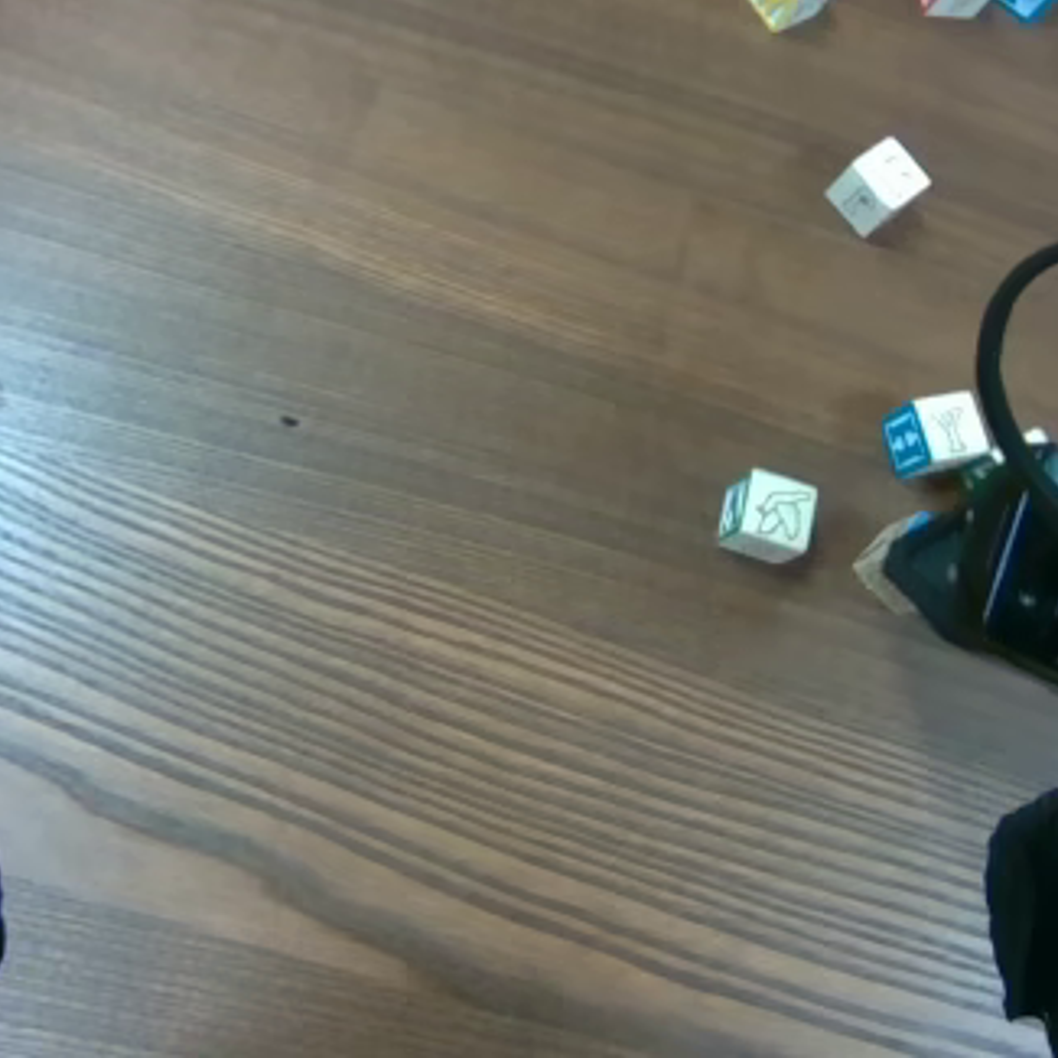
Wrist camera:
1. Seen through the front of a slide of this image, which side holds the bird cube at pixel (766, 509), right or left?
right
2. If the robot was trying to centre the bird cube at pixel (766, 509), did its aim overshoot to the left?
yes
